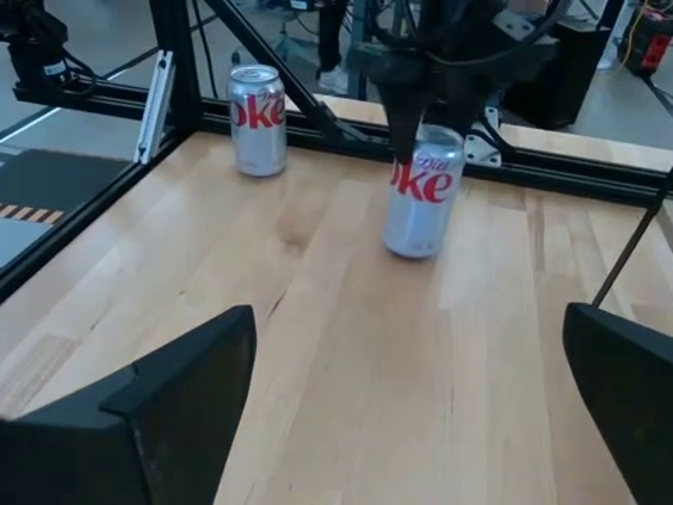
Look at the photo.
Q: Gripper needs to go left or right to reach the can?
[A] left
[B] right
A: B
Q: How far is the can from where the picture was taken?
[A] 28.1 inches
[B] 16.6 inches
[C] 5.8 inches
[D] 9.8 inches
A: B
